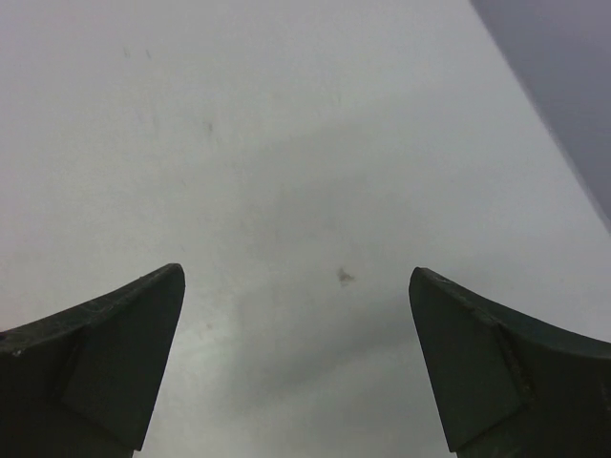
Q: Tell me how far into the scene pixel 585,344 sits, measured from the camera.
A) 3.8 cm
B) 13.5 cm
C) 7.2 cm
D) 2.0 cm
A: C
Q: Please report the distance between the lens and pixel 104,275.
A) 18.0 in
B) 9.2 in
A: B
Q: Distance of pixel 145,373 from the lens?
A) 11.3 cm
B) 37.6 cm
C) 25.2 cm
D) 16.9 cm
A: A
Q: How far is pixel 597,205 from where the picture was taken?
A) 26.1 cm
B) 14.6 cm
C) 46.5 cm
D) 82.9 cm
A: A
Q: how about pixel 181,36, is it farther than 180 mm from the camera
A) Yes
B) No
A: A
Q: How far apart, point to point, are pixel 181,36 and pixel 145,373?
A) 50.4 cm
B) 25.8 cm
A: B
